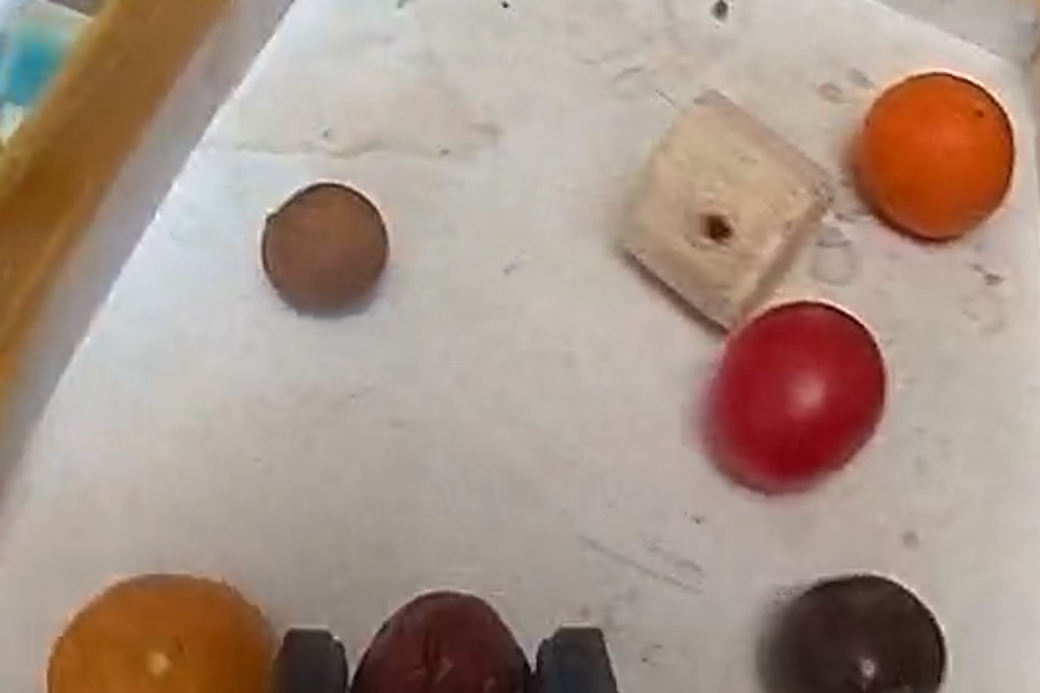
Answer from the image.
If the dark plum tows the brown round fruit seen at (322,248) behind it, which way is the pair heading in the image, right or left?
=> Right.
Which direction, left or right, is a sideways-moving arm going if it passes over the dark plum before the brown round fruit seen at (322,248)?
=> Left.
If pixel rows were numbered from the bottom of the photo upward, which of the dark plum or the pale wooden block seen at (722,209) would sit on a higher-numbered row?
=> The pale wooden block.
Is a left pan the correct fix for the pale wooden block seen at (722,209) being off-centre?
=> No.
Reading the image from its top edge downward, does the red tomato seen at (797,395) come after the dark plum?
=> No.
